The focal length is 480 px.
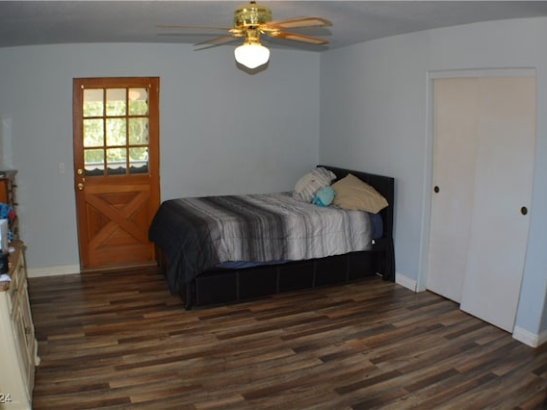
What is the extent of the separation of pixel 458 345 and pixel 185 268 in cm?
226

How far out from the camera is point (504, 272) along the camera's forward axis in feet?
12.9

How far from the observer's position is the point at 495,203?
3.94 metres

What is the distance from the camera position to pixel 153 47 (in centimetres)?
517

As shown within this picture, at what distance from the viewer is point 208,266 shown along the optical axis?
4120mm

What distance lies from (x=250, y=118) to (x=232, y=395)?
355 cm

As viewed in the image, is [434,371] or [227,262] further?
[227,262]

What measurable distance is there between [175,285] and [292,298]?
1094mm

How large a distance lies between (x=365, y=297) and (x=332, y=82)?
2635 millimetres

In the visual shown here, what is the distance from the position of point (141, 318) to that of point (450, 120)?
3.22 metres

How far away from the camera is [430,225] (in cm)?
463

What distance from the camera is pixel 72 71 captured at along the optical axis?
4948 millimetres

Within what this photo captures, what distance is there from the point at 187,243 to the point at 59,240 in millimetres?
1836

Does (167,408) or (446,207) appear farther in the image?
(446,207)

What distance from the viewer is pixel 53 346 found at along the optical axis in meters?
3.53

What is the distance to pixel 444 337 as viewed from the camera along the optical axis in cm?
380

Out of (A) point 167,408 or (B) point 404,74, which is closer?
(A) point 167,408

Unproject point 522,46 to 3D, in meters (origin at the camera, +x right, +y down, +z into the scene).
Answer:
(1.83, -1.16, 3.58)

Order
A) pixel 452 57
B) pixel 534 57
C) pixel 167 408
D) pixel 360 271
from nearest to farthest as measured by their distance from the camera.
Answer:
pixel 167 408 → pixel 534 57 → pixel 452 57 → pixel 360 271

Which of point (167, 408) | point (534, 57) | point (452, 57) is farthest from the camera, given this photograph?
point (452, 57)

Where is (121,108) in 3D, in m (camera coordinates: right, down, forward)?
(-1.65, -1.05, 5.21)

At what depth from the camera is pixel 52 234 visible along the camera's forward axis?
5.10m

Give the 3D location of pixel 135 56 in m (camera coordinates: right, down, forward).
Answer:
(-1.47, -1.59, 5.13)
